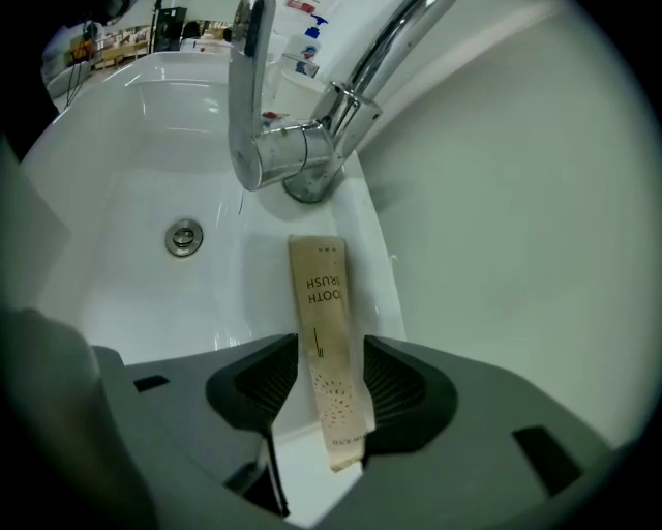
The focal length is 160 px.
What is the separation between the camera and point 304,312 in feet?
0.369

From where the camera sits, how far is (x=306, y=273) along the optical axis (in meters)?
0.120

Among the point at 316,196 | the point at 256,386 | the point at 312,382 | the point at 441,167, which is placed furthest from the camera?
the point at 441,167

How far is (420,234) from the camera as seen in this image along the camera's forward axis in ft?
0.817

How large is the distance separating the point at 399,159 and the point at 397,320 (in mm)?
323

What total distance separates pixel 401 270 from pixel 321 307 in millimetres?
214

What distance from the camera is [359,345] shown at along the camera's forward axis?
10.9cm

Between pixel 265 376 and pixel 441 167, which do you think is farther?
pixel 441 167

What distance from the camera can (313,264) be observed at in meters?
0.123

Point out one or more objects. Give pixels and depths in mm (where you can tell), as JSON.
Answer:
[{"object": "tap", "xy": [284, 155], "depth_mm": 80}, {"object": "tan toothbrush packet", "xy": [318, 312], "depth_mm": 113}, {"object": "drain", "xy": [184, 236]}, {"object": "white counter", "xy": [371, 242], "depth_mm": 139}]

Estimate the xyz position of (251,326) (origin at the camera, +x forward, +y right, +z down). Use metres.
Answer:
(0.106, -0.059, 0.049)

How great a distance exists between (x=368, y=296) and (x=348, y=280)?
22 mm

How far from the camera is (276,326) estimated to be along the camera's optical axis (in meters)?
0.110

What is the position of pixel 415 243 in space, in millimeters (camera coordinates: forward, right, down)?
(257, 152, -32)

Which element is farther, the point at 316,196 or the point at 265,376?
the point at 316,196

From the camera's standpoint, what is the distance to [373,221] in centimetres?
14.7

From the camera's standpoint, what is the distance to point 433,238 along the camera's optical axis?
228 millimetres

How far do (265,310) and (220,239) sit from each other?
0.182m
